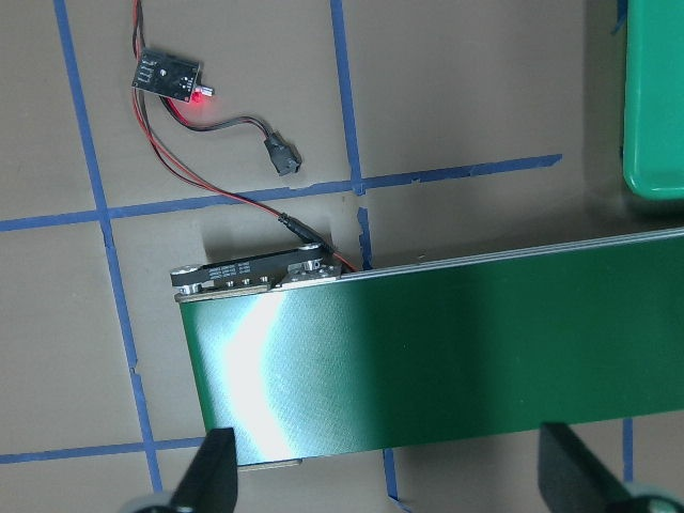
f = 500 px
Sideways distance, fingertips to the green tray @ (654, 100)?
(A) 25.8 centimeters to the left
(B) 25.8 centimeters to the right
Answer: (B)
Would the green tray @ (654, 100) remain out ahead of the end effector after it moves 49 centimeters forward?
(A) No
(B) Yes
Answer: (A)
